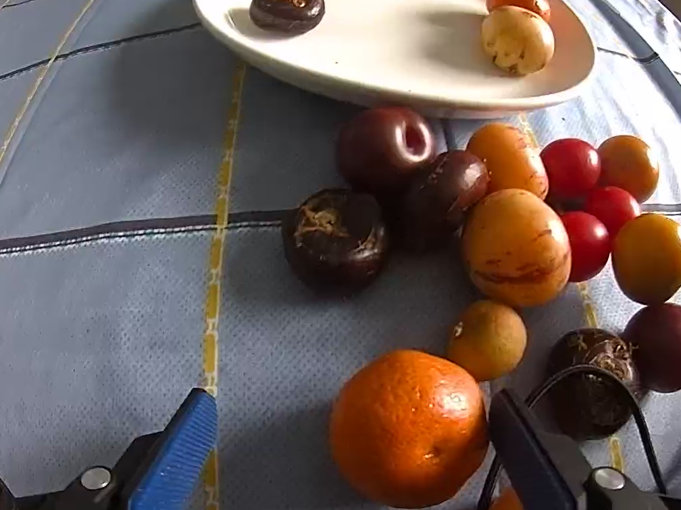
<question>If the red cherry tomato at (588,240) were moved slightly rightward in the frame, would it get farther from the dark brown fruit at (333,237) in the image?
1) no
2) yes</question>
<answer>2</answer>
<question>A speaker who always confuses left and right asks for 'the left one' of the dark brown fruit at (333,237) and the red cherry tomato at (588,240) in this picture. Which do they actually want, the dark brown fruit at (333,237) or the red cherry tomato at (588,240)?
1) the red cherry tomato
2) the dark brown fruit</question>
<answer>1</answer>
